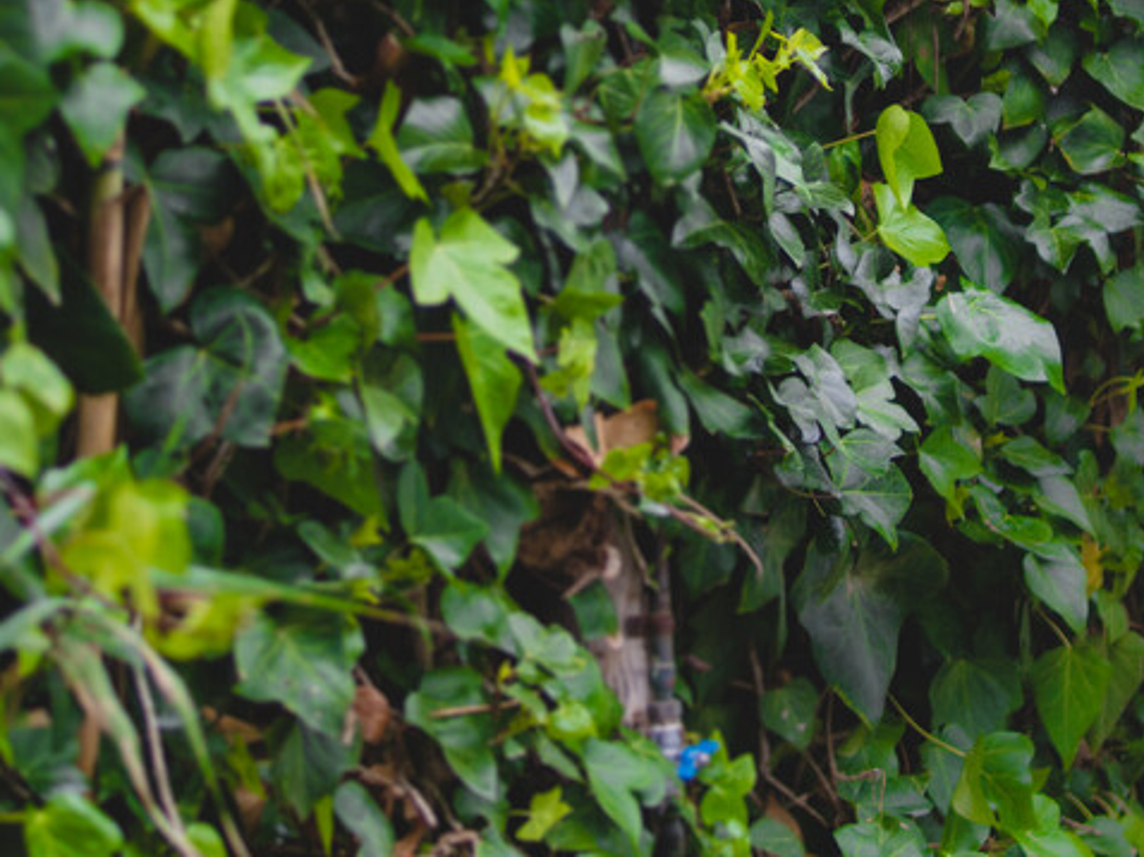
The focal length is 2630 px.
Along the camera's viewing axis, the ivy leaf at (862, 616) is 6.1 ft out.
